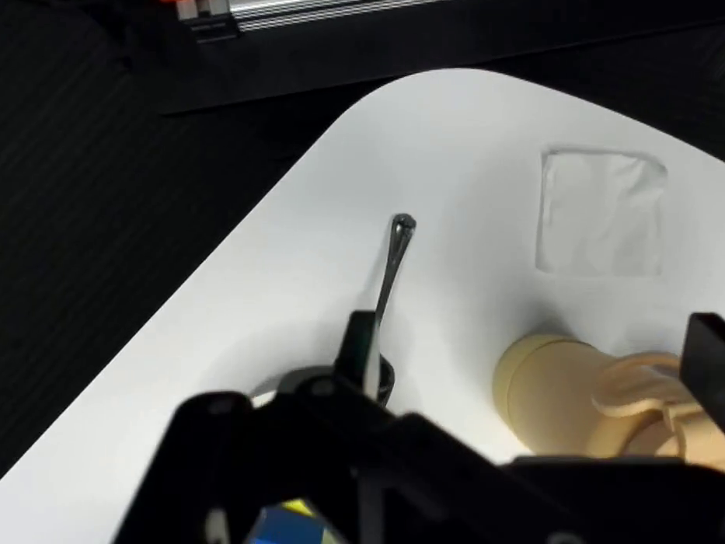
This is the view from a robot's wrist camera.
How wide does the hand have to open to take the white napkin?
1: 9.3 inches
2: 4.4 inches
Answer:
2
